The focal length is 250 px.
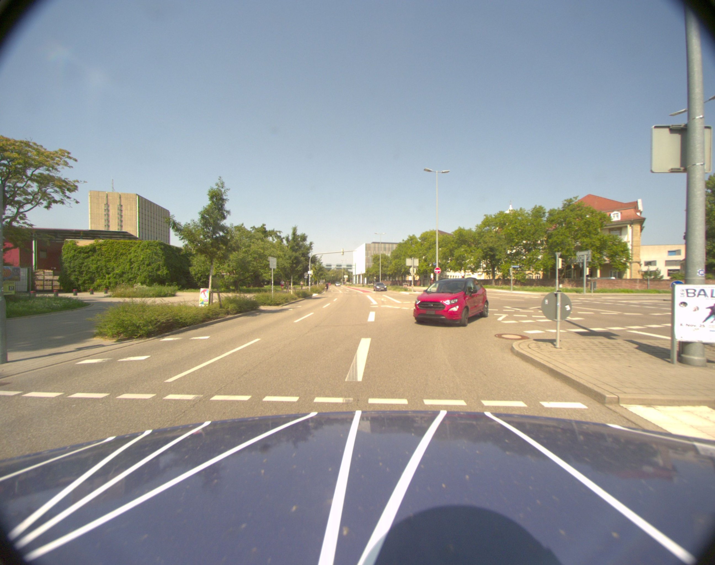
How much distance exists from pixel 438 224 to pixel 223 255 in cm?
1997

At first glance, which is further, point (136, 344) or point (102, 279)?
point (102, 279)

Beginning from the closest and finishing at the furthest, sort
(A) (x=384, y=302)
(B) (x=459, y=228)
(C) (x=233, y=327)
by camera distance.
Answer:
(C) (x=233, y=327) < (A) (x=384, y=302) < (B) (x=459, y=228)

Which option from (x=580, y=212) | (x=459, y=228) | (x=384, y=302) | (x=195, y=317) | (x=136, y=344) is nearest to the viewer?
(x=136, y=344)

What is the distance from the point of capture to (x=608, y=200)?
6050 centimetres

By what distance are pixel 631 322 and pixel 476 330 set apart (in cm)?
615

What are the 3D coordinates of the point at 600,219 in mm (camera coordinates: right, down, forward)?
(47735, -12931, 49591)

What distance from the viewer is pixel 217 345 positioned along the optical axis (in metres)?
6.90

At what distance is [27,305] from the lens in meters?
11.8

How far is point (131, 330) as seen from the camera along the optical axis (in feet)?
23.4

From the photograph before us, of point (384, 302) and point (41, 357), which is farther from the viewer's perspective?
point (384, 302)

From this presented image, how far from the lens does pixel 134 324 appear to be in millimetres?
7208

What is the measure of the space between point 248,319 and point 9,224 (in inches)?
1516

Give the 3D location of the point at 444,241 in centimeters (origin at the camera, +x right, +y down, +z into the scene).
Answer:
(2376, -1213, 6947)

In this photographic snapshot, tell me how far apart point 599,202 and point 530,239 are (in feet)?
60.3

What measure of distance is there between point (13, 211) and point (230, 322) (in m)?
38.9

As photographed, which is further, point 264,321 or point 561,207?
point 561,207

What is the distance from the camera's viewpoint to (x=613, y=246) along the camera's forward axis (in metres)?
47.7

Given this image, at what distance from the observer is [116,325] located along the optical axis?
22.6ft

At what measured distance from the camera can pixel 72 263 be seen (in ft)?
86.3

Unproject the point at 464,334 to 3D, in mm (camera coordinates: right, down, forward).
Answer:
(3288, 1530, 7823)

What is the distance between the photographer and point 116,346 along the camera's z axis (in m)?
6.79

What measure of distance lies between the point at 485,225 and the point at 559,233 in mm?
15126
